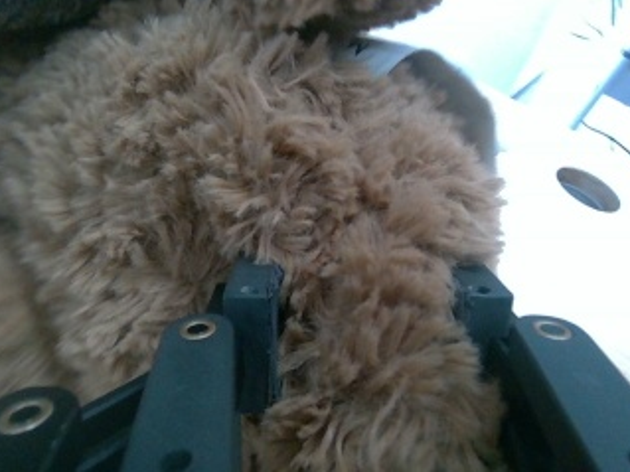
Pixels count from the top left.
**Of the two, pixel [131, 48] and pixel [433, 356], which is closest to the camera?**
pixel [433, 356]

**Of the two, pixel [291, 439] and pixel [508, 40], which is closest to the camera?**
pixel [291, 439]

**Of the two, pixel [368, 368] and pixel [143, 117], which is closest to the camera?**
pixel [368, 368]

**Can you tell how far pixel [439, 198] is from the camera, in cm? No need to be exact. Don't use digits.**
nine centimetres

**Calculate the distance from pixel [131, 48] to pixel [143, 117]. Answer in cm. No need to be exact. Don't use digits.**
three centimetres

